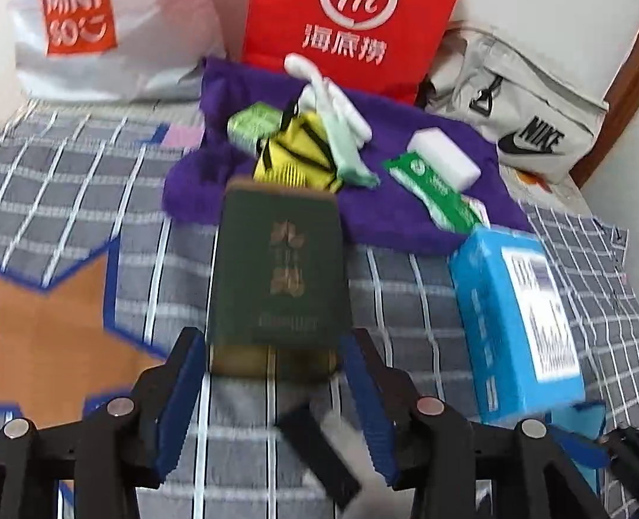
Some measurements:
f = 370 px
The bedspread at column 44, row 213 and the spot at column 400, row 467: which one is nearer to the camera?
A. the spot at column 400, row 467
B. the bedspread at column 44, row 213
A. the spot at column 400, row 467

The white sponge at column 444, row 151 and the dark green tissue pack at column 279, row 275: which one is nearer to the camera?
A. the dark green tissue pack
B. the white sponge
A. the dark green tissue pack

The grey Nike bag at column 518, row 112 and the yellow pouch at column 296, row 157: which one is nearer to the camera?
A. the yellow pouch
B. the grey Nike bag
A. the yellow pouch

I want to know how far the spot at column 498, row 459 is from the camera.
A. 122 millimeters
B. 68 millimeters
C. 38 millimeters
B. 68 millimeters

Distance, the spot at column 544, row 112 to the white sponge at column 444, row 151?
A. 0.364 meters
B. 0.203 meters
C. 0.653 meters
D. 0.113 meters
B. 0.203 meters

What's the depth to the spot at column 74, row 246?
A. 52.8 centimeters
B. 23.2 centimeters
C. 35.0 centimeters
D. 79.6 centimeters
B. 23.2 centimeters

